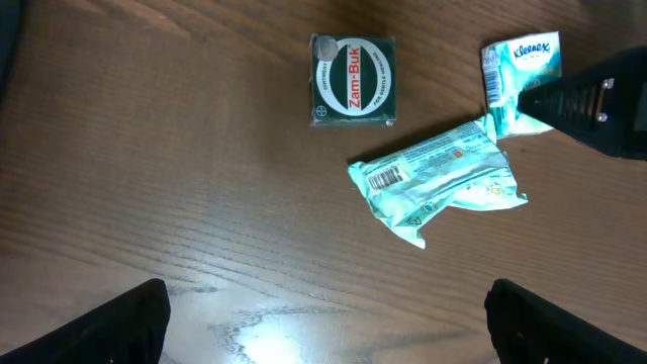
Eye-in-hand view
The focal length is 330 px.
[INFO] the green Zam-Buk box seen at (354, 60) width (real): 0.062 m
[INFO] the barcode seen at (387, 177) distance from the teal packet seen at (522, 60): 0.143 m
